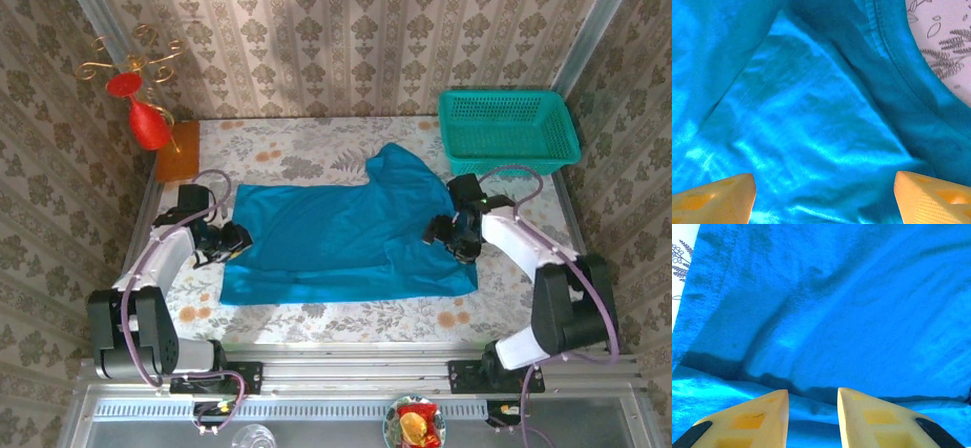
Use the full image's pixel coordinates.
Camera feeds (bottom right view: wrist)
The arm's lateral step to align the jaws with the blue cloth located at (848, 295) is 3.1 centimeters right.
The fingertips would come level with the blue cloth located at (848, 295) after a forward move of 9.2 centimeters.
